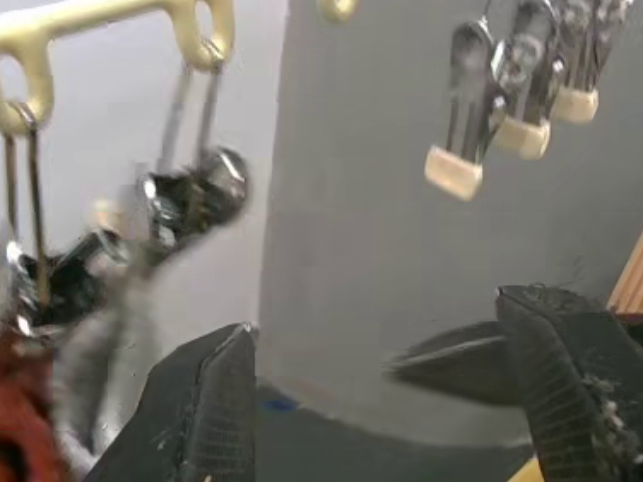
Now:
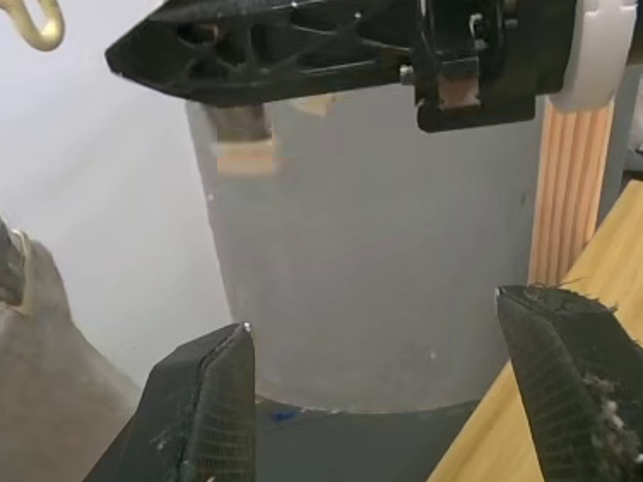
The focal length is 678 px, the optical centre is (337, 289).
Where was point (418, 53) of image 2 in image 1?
moved
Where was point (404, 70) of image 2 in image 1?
moved
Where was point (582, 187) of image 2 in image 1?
out of view
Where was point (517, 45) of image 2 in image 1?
moved
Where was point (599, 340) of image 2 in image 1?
on the gripper
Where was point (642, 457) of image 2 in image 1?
on the gripper
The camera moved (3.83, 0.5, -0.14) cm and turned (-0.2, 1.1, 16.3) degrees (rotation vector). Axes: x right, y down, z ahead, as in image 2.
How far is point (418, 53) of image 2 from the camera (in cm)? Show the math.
Match in image 1: it moved, so can't triangulate
Estimated depth ≈ 14.8 cm
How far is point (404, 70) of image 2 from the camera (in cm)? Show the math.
Match in image 1: it moved, so can't triangulate
Estimated depth ≈ 15.2 cm
